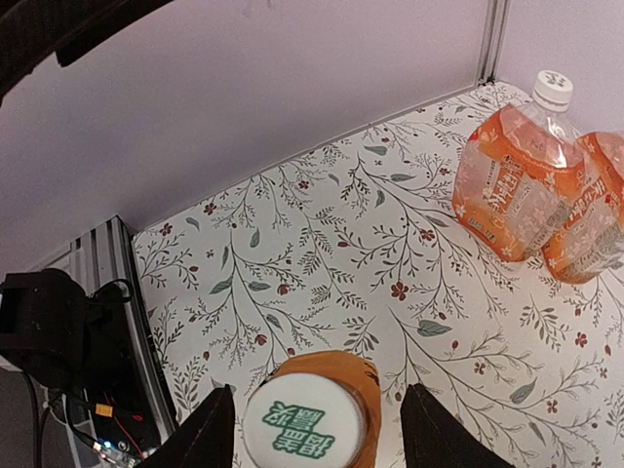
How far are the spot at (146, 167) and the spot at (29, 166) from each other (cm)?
Straight line: 16.3 centimetres.
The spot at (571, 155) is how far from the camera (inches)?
Maybe 7.9 inches.
